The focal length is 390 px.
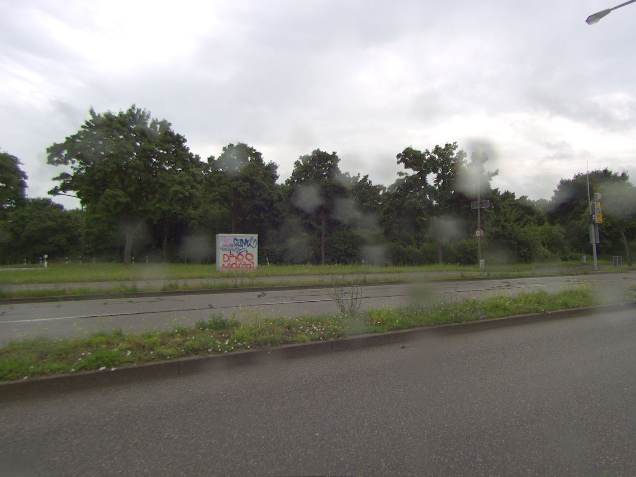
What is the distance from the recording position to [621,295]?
9969 mm

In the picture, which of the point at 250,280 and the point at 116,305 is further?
the point at 250,280

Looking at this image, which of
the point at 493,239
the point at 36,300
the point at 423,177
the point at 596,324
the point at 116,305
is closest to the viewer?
the point at 596,324

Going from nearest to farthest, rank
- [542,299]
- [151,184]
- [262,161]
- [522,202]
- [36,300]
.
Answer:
[542,299] → [36,300] → [151,184] → [262,161] → [522,202]

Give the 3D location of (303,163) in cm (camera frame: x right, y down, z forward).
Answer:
(-149, -741, 4027)

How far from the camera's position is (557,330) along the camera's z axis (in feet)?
21.7

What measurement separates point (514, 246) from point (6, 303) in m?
45.0

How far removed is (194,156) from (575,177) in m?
49.9

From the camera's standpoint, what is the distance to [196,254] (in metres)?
49.3

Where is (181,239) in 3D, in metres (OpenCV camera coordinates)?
(-19.89, 0.11, 57.09)

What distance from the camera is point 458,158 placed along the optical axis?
38.1 meters

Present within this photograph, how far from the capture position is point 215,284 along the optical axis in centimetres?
1386

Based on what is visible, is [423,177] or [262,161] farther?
[262,161]

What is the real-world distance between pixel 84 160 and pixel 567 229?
64956mm

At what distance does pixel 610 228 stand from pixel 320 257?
39.1 m

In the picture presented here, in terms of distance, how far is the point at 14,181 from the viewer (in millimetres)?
45764

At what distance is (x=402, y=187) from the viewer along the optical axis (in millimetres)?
38261

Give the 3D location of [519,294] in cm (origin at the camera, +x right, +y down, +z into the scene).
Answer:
(437, 117, 851)

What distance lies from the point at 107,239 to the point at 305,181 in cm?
4080

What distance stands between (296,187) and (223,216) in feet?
46.4

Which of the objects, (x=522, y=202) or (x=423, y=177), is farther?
(x=522, y=202)

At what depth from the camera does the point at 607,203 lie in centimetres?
4425

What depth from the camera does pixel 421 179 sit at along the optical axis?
38647mm
